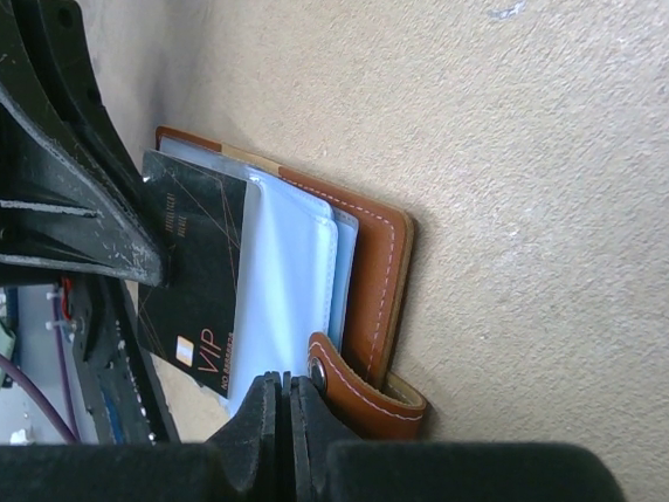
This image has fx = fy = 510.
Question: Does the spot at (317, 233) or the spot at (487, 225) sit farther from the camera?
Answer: spot at (317, 233)

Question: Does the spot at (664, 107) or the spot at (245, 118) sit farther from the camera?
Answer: spot at (245, 118)

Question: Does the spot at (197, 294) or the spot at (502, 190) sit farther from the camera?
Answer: spot at (197, 294)

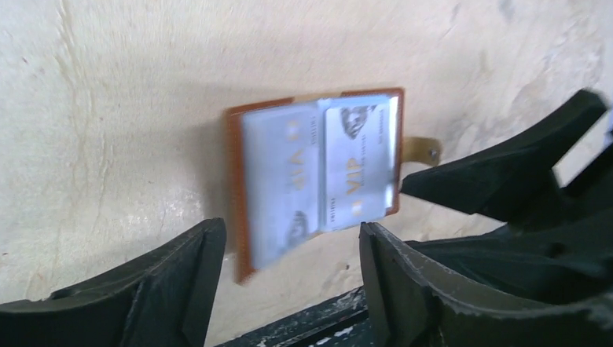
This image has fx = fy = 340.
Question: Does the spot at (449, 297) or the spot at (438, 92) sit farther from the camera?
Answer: spot at (438, 92)

